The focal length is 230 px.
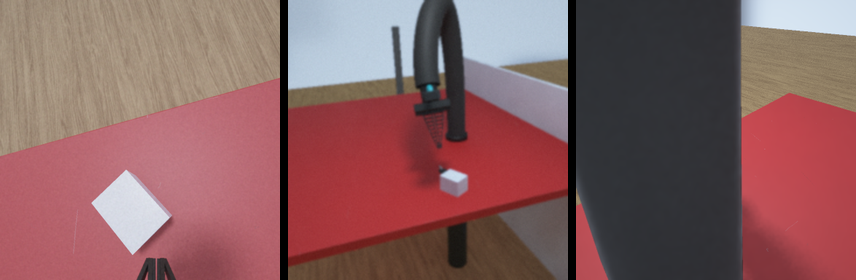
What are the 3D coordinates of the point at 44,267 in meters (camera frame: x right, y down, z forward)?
(-0.109, 0.145, 0.263)

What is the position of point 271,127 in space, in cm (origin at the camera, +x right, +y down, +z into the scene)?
(15.4, -1.5, 25.7)

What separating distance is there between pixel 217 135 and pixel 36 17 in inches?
53.88

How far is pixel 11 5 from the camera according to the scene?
1.32 m

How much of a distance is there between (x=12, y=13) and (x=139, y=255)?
1.53 meters

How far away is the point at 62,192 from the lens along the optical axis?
28.3 centimetres

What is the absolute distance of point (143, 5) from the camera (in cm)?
115.4

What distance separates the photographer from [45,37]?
121.4 centimetres

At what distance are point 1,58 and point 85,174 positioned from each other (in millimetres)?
1247

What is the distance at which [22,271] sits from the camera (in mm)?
267

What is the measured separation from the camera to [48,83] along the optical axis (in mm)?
1127

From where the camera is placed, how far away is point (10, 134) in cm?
108.6

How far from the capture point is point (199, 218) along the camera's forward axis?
9.66 inches

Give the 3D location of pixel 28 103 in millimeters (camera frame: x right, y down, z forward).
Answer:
(-534, -175, 1116)

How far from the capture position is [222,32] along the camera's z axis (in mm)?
1026

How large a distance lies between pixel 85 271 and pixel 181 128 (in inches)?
7.70
